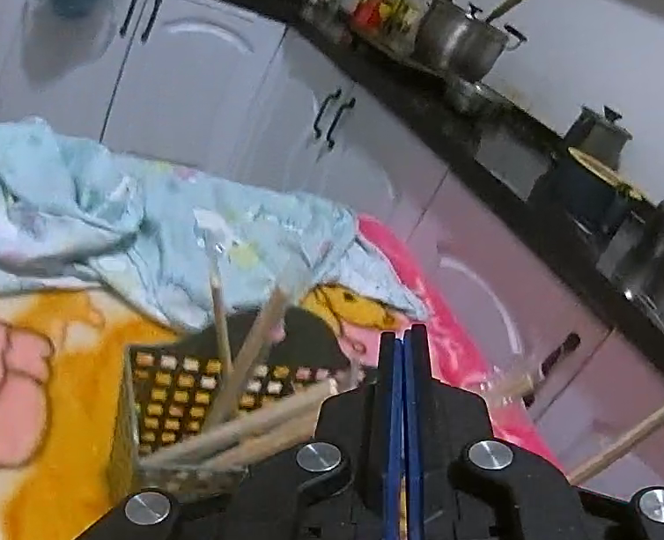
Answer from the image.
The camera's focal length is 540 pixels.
**Question:** Farther one, the surface at x=278, y=19 or the surface at x=335, y=295?
**Answer:** surface at x=278, y=19

**Question:** how much further is the surface at x=315, y=63 than the surface at x=391, y=503 from the cam
[metres] Leave out the unit.
**Answer:** 1.205

**Question:** For the surface at x=439, y=117 and the surface at x=22, y=423, whose distance to the camera is larger?
**Answer:** surface at x=439, y=117

